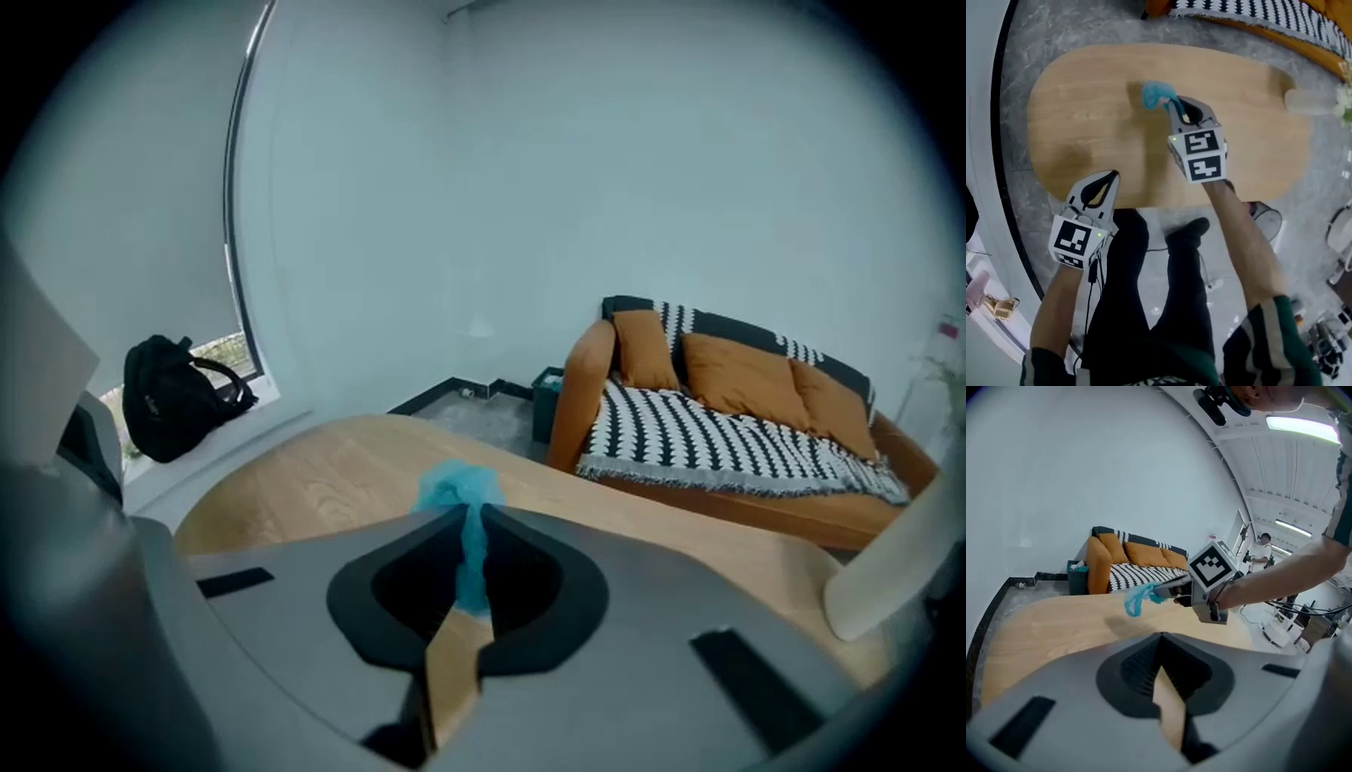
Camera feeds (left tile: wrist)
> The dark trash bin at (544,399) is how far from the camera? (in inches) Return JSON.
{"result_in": 35.3}
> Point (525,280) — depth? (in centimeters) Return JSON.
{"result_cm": 105.9}
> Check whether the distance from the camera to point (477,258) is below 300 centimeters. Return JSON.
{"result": true}
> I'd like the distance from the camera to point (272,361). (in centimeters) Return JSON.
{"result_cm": 60.5}
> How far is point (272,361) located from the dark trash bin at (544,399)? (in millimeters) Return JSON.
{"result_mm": 1013}
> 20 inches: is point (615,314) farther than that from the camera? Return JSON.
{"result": true}
